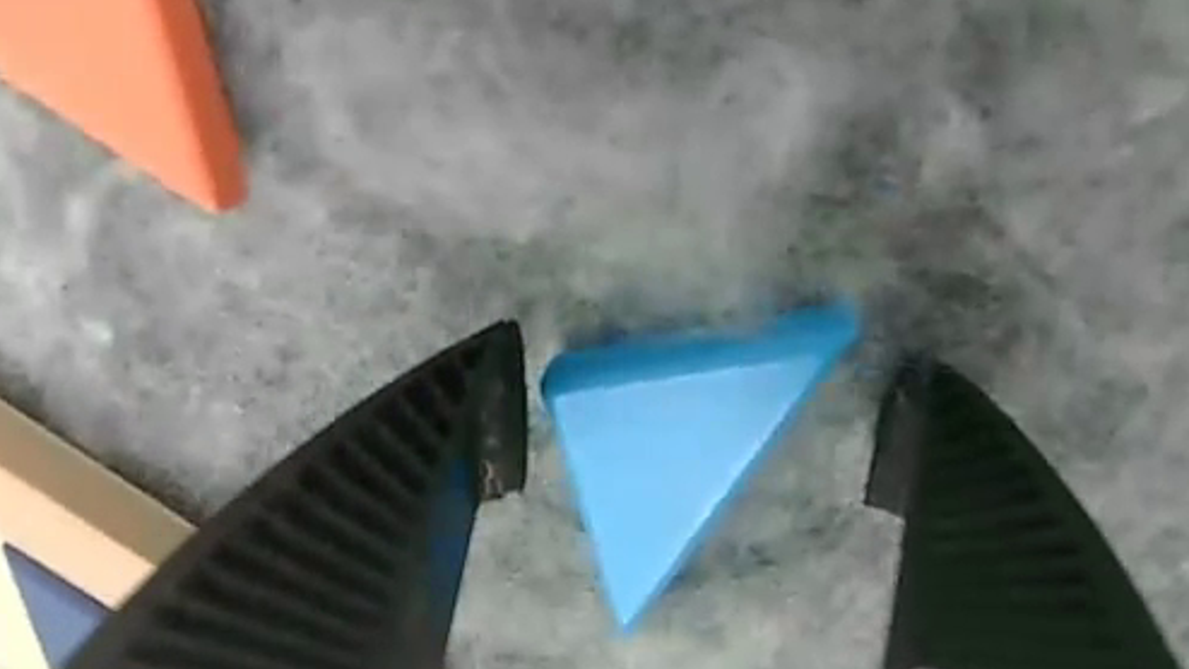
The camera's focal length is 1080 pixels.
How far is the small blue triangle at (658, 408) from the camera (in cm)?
11.3
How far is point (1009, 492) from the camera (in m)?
0.10
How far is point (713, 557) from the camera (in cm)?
12.9
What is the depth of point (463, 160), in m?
0.12
